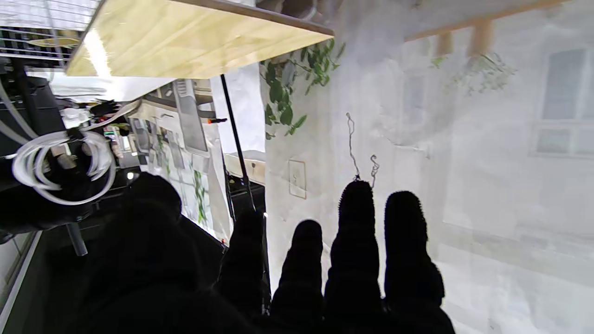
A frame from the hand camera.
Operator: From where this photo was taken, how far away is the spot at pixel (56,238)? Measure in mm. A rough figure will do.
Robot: around 4550mm
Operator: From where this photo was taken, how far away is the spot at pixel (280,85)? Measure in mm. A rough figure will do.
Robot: around 869mm
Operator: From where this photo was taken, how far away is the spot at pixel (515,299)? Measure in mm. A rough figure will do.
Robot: around 430mm
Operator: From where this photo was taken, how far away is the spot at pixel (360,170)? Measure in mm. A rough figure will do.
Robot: around 651mm
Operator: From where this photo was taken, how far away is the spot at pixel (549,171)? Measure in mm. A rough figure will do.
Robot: around 382mm
